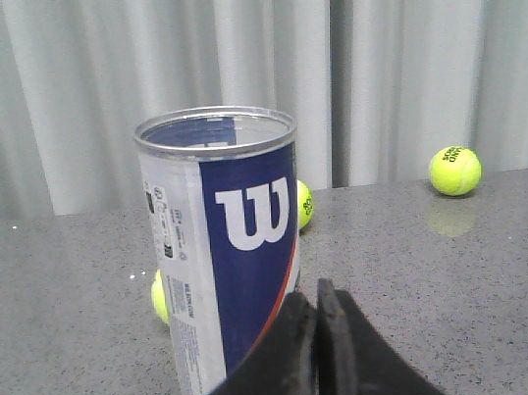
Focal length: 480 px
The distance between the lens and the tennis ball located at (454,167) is 62.4 centimeters.
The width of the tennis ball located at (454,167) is 6.4 centimeters.
